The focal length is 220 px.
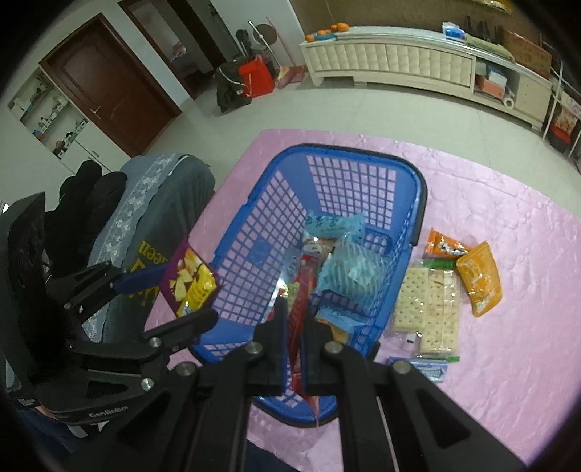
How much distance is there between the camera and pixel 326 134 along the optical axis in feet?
1.336

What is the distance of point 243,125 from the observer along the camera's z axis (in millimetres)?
1351

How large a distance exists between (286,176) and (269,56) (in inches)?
71.17

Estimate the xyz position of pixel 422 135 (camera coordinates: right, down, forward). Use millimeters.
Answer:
(629, -534, 830)

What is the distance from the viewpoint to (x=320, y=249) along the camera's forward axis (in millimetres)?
272

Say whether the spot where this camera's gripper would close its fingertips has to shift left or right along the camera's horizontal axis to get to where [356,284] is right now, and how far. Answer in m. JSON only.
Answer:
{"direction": "right", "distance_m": 0.069}

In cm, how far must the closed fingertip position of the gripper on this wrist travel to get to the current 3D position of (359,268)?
12.4

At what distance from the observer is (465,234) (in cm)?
24.1

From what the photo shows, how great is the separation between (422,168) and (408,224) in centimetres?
21.0

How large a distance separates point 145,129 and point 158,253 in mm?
2285

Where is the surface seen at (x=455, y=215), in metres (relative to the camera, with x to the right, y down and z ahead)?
(0.238, -0.045, 0.256)

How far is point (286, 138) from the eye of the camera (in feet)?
1.460

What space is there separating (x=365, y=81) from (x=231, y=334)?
1.527 meters

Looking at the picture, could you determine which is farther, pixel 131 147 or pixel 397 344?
pixel 131 147

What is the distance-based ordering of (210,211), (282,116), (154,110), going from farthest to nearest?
(154,110), (282,116), (210,211)

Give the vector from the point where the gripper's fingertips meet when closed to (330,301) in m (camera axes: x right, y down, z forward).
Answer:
(0.050, 0.033, 0.146)

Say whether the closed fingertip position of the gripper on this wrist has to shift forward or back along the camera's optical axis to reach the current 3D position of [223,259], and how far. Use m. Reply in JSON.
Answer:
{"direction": "forward", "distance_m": 0.090}

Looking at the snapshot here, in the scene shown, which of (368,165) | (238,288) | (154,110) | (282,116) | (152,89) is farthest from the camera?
(154,110)

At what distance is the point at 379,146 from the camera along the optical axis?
1.146 feet

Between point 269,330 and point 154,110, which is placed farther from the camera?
point 154,110

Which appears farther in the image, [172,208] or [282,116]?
[282,116]

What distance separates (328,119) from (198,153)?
3.079ft

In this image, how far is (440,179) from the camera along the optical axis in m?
0.284

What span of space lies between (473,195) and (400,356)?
262 millimetres

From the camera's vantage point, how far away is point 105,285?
12.0 centimetres

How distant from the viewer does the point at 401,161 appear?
185 mm

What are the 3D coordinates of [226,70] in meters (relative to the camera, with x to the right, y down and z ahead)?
(-0.481, -1.319, 1.227)
